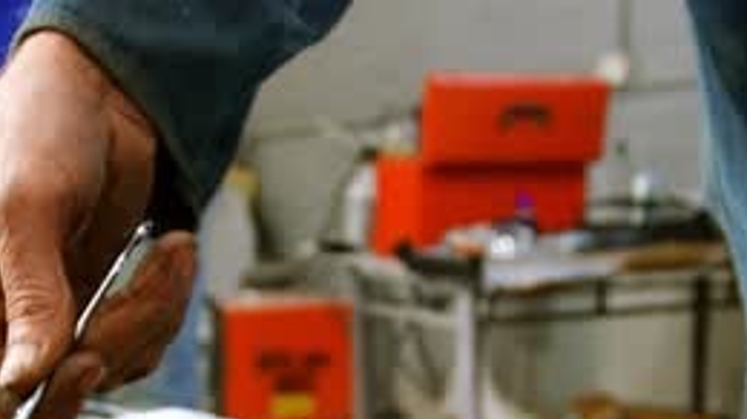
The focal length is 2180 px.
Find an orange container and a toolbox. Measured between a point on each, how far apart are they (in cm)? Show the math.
Orange container: at (469, 199), depth ≈ 432.5 cm
Toolbox: at (492, 156), depth ≈ 427.8 cm
Difference across the image ≈ 8.9 cm
Depth difference = 432.5 − 427.8 = 4.7 cm
Total distance = √(difference across the image² + depth difference²) = √(8.9² + 4.7²) = 10.1 cm
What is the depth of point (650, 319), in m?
4.982
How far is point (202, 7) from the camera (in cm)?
191.5
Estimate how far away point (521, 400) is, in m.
5.530
